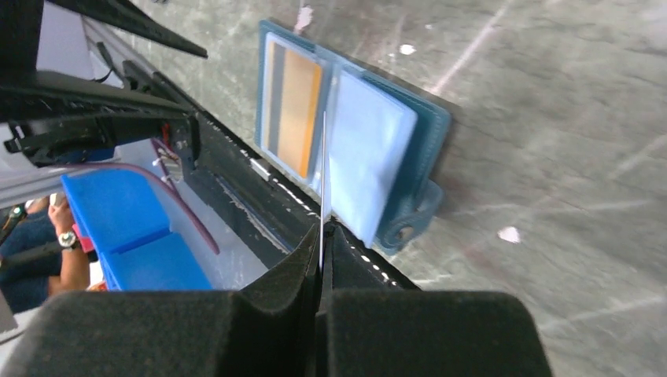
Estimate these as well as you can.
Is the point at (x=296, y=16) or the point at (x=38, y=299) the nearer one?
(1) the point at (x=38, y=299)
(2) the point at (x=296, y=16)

(2) the point at (x=296, y=16)

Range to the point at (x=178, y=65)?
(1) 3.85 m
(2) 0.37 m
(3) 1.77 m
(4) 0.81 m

(2) 0.37 m

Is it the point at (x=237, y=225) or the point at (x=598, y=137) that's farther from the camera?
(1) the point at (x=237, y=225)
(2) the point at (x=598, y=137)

(1) the point at (x=237, y=225)

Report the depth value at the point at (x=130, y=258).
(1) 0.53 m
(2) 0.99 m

(1) 0.53 m

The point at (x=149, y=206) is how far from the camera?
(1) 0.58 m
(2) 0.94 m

(1) 0.58 m

